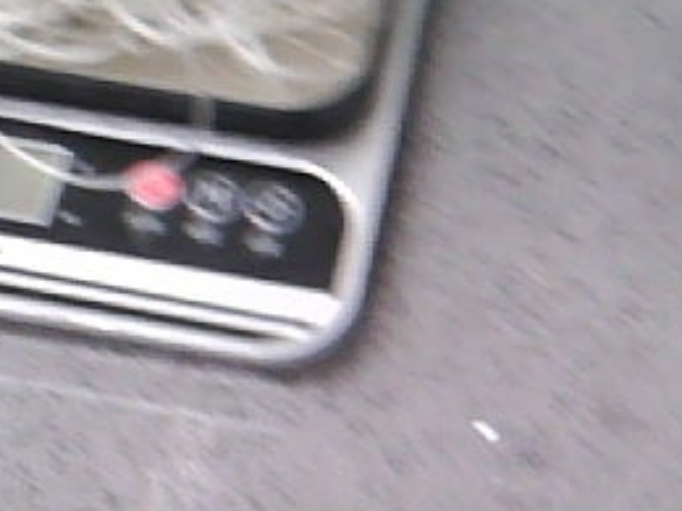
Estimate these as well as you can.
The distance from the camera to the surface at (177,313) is 29.5 centimeters.
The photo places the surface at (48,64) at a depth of 31.6 centimeters.
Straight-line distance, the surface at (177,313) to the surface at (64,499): 5.0 centimeters.
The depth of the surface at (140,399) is 30.6 centimeters.
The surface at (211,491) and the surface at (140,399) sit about 3.0 centimeters from each other.
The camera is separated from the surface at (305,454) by 29.8 centimeters.
